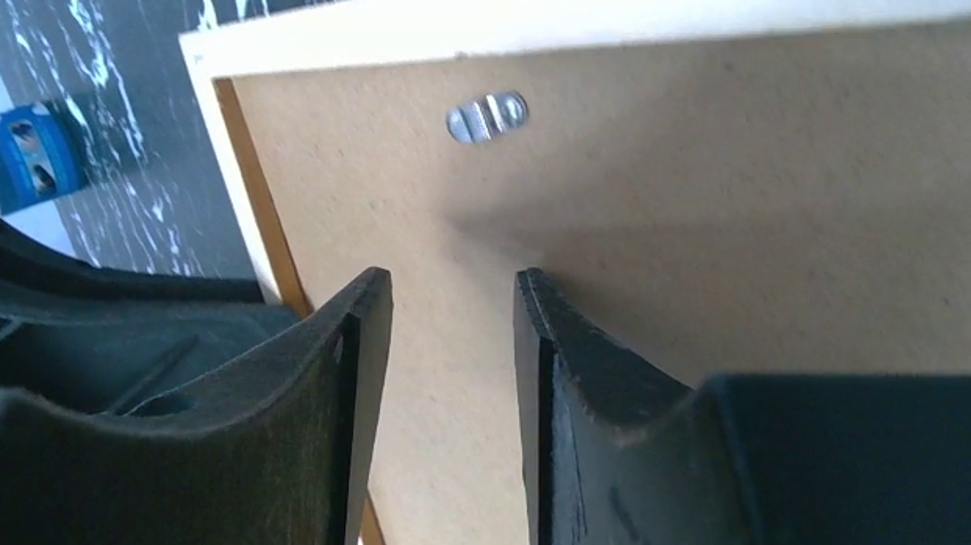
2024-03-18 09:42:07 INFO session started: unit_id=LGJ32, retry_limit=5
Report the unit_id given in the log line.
The unit_id in the log line is LGJ32.
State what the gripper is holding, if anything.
The gripper isn't holding anything; its jaws are open and empty.
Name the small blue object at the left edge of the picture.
a blue pencil sharpener
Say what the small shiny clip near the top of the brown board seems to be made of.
It seems to be made of metal.
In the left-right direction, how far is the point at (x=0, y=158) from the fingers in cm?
left 28.7 cm
